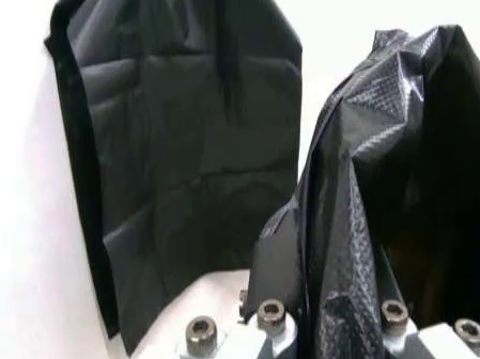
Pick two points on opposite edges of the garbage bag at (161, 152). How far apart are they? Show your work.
Real size ≈ 28.5 cm
Endpoints: (71, 170), (298, 126)
Size in the image = √((298 - 71)² + (170 - 126)²) = 231 px
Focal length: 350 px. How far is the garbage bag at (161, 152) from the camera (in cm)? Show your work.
Distance from the camera = focal length · real size / size in the image = 350 · 28.5 / 231 = 43.2 cm
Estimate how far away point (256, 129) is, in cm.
47.5
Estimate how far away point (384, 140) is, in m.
0.113
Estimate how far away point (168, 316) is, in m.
0.492
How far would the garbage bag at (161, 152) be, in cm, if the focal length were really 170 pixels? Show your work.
Distance from the camera = focal length · real size / size in the image = 170 · 28.5 / 231 = 21.0 cm
